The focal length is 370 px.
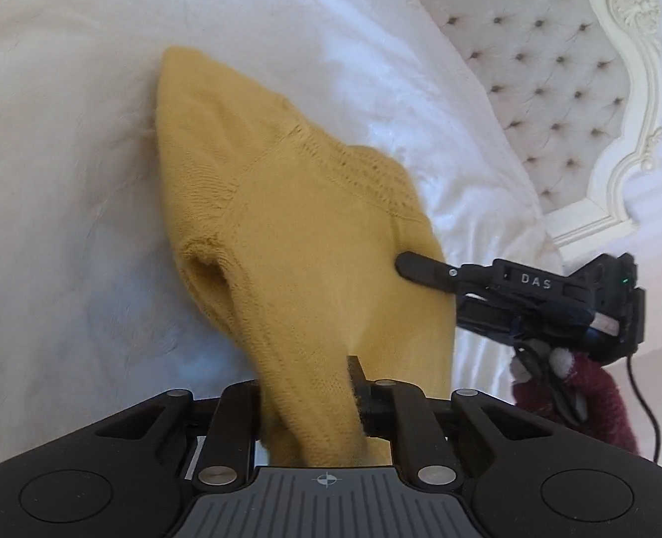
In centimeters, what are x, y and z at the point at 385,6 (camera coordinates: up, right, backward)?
(54.8, 11.5, -62.8)

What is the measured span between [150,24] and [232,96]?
0.071m

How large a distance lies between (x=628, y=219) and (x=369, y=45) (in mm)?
1524

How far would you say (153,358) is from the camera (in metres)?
0.120

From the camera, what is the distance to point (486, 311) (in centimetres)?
26.7

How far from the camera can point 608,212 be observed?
1284 mm

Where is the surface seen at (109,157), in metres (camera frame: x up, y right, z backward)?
(0.045, -0.087, -0.123)

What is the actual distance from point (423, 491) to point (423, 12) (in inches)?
45.80

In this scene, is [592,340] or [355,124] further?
[355,124]

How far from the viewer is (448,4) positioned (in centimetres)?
104.6

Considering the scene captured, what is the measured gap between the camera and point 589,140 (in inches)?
45.30

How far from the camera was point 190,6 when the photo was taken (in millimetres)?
190

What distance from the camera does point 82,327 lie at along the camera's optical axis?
0.331 feet

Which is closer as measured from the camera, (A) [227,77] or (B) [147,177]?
(B) [147,177]

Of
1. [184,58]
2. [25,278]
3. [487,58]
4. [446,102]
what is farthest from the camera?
[487,58]

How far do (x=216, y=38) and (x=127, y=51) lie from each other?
0.088 meters

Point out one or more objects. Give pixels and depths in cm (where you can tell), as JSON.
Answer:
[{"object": "dark red sleeve", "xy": [599, 397]}, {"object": "wide bed", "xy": [57, 198], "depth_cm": 10.2}, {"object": "thin black cable", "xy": [644, 397]}, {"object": "small yellow knitted sweater", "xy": [291, 228]}, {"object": "tufted headboard", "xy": [530, 73], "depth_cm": 110.2}]

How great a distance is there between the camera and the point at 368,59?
416 millimetres
